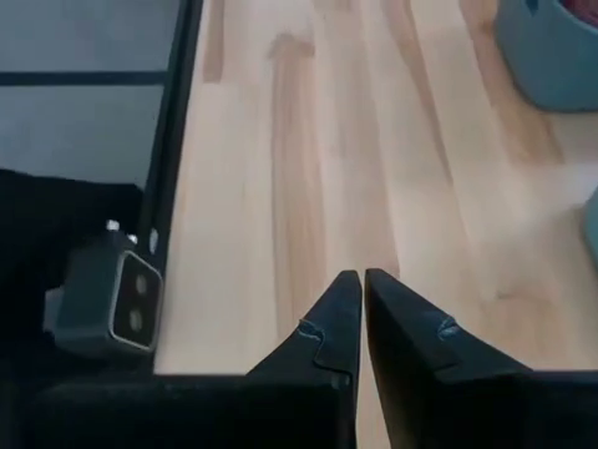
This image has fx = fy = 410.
Pixel <183, 281> — depth?
(a) 9.7 inches (b) 1.9 inches (c) 5.6 inches (d) 3.2 inches
a
Pixel <343, 263> — depth?
(a) 35.9 inches (b) 69.1 inches (c) 18.6 inches (d) 9.7 inches
d
Pixel <350, 198> — depth?
(a) 10.5 inches (b) 21.9 inches (c) 2.4 inches (d) 5.0 inches
a
Pixel <429, 376> — depth?
(a) 1.2 inches (b) 2.3 inches (c) 4.2 inches
b
Pixel <449, 273> — depth?
(a) 9.4 inches (b) 16.6 inches (c) 5.3 inches (d) 3.0 inches
a
